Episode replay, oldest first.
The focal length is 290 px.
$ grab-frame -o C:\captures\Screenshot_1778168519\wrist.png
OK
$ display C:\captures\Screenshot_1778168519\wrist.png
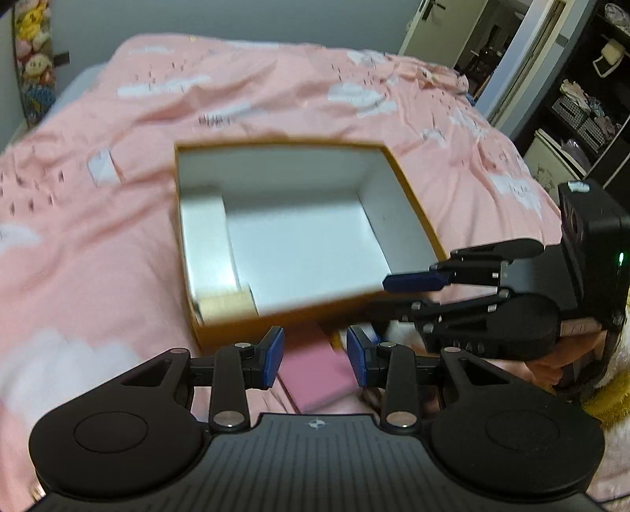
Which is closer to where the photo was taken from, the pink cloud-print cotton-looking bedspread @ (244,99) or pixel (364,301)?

Pixel (364,301) is in front.

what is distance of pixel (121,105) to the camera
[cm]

Looks like 37.9 cm.

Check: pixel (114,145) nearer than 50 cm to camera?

Yes

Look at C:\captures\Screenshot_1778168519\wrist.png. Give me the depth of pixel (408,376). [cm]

8.1 cm or so.

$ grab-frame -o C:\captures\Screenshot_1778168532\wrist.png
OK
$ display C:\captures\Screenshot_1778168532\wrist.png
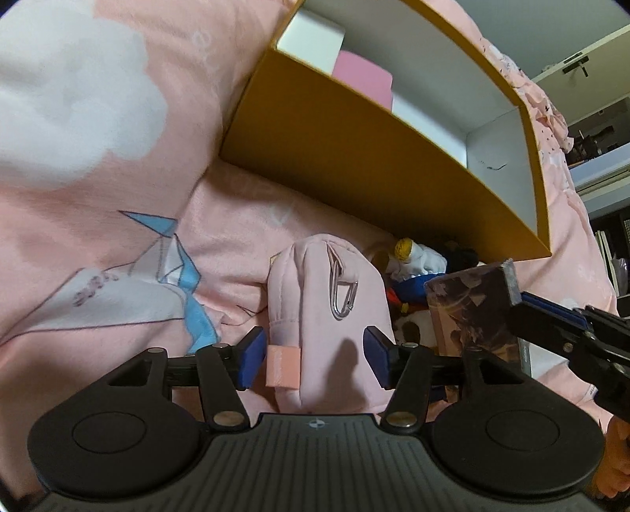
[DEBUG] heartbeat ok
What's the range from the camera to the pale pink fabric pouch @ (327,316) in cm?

The camera is 16.9 cm from the pale pink fabric pouch @ (327,316).

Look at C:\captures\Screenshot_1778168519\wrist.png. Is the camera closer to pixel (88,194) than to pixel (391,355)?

No

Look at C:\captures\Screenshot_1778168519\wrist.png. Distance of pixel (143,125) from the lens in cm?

Around 39.3 cm.

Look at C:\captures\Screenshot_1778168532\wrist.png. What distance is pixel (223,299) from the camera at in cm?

The depth is 15.8 cm.

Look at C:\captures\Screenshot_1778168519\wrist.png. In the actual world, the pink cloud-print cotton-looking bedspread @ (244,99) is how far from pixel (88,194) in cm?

Estimated: 34.7 cm.

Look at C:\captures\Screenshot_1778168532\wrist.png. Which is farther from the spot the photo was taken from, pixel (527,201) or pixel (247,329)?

Looks like pixel (527,201).

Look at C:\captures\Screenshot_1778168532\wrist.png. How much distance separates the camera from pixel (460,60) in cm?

23.2 cm.

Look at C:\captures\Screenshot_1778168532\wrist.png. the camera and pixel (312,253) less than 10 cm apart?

No

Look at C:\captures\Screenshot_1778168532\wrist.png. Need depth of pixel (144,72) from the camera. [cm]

It's about 7.4 cm away.

